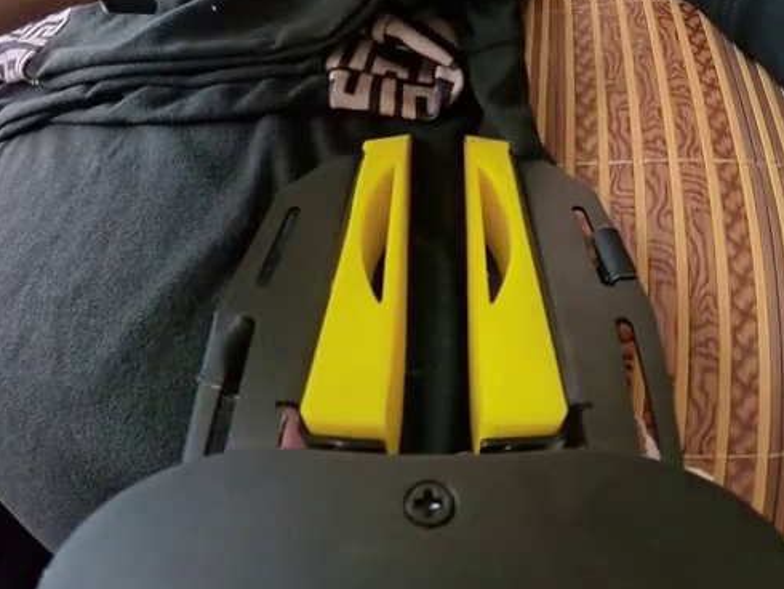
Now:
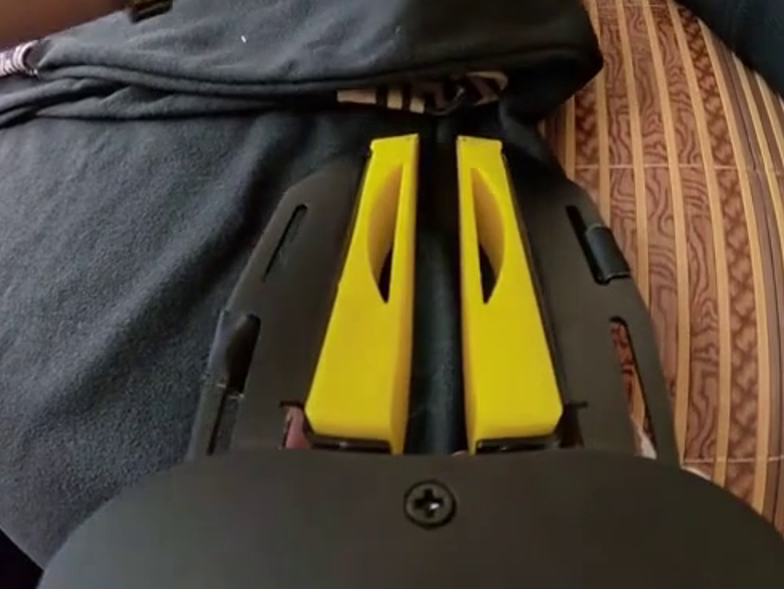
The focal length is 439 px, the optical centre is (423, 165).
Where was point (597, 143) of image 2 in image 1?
[597, 139]
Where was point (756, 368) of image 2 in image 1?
[756, 363]
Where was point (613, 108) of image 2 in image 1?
[613, 104]
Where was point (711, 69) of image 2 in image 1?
[712, 62]
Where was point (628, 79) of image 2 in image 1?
[627, 75]
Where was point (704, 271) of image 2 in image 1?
[704, 265]
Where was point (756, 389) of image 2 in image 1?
[756, 384]
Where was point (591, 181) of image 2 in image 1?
[590, 178]
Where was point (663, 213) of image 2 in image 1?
[662, 208]
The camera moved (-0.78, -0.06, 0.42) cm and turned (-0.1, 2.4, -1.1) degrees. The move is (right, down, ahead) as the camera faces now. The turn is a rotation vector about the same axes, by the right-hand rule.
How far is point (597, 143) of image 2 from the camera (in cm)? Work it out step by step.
Same point in image 1: (597, 139)
Lens distortion: too large to triangulate
Depth by eye ≈ 19.3 cm
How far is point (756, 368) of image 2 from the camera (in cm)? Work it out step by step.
Same point in image 1: (756, 363)
Lens distortion: too large to triangulate
Depth by eye ≈ 12.3 cm
